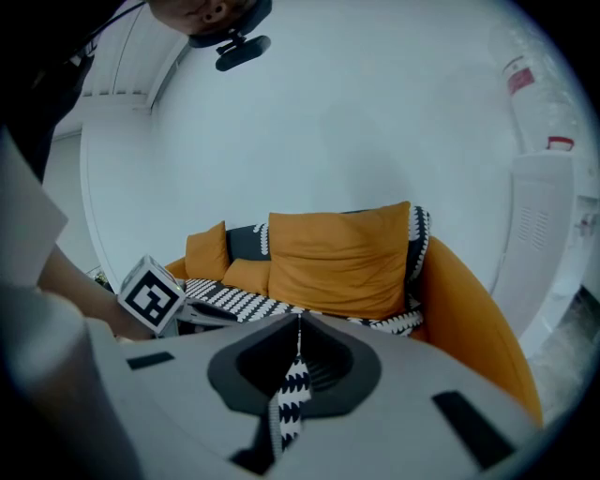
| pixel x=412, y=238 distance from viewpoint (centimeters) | 40.8 |
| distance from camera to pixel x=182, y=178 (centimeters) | 105.0 |
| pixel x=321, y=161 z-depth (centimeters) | 53.7 |
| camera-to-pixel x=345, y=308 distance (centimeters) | 39.3 |
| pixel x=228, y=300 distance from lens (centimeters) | 59.8 |
